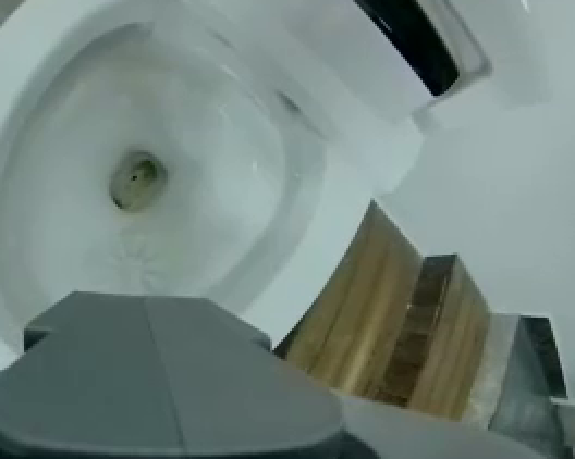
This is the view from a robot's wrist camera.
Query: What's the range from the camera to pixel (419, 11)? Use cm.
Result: 29.5 centimeters
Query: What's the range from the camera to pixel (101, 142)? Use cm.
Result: 37.8 centimeters
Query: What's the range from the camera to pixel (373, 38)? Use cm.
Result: 30.1 centimeters
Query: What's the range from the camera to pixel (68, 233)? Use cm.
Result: 33.8 centimeters
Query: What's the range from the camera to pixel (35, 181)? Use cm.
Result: 27.7 centimeters
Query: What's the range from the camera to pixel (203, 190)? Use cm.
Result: 45.2 centimeters
